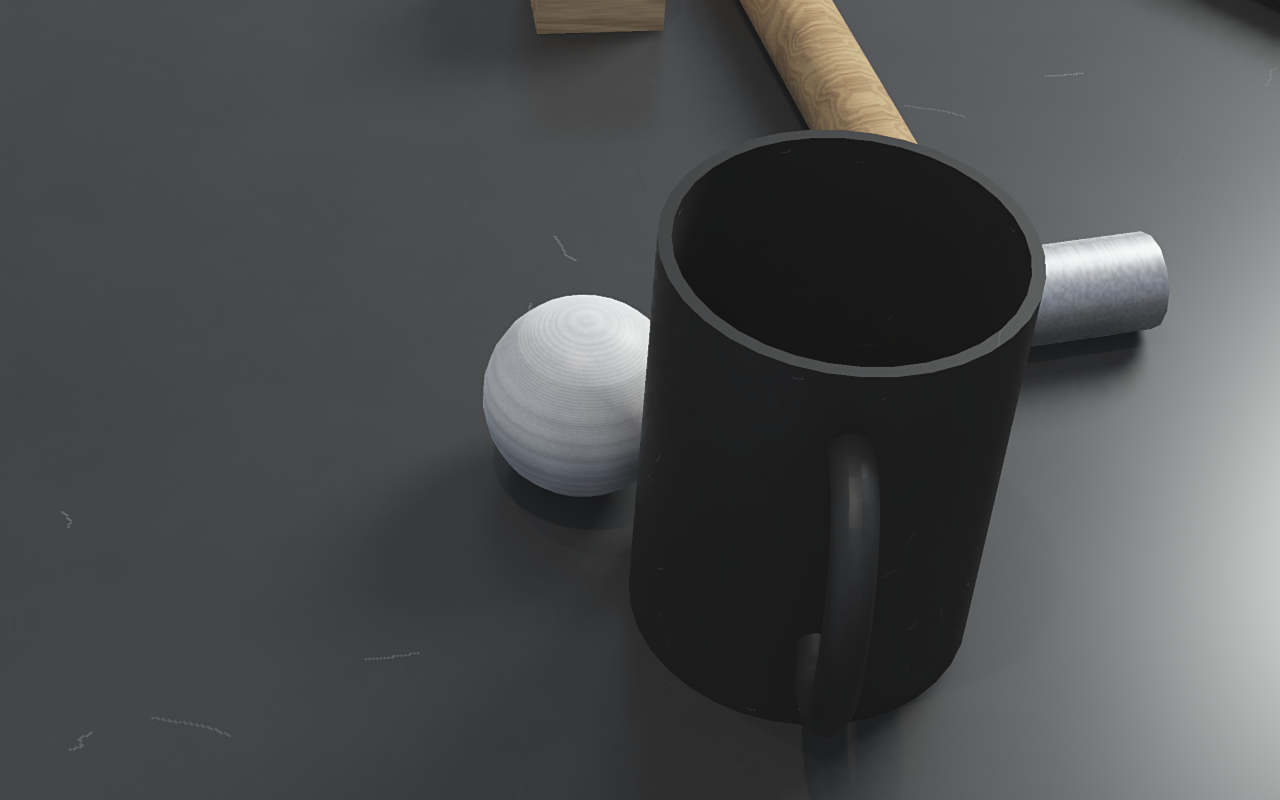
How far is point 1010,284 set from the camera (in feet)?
1.66

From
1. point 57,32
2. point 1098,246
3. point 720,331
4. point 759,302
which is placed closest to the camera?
point 720,331

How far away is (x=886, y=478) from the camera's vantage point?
47.9 centimetres

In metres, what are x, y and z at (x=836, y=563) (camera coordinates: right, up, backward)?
(0.038, -0.032, -0.455)

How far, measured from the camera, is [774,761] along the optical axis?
52.4 cm

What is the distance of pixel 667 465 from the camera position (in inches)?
19.89

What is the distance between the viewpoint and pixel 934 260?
20.85 inches

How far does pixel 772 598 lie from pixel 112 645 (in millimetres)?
155

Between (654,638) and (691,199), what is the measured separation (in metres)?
0.11

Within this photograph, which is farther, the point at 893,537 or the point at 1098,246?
the point at 1098,246

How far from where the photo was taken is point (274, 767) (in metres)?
0.52

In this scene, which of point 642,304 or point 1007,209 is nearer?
point 1007,209

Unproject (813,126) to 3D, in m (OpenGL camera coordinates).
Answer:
(0.051, 0.080, -0.682)

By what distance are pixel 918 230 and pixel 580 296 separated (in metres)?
0.09

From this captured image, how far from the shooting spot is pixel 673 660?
1.767 ft

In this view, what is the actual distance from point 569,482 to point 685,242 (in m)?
0.08

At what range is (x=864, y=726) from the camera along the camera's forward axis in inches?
20.99
